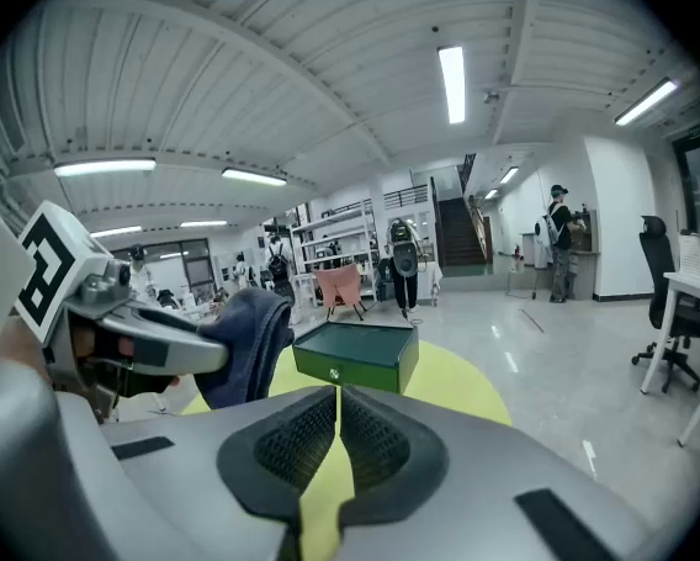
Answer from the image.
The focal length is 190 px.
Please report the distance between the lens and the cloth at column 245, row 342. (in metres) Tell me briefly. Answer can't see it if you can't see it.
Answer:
The cloth at column 245, row 342 sits about 0.14m away.
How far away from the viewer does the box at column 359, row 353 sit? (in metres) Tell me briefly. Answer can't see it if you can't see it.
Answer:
0.33m from the camera.
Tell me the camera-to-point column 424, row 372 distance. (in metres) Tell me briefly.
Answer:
I'd say 0.35m.
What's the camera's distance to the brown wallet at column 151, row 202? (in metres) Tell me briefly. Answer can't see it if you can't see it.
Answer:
can't see it
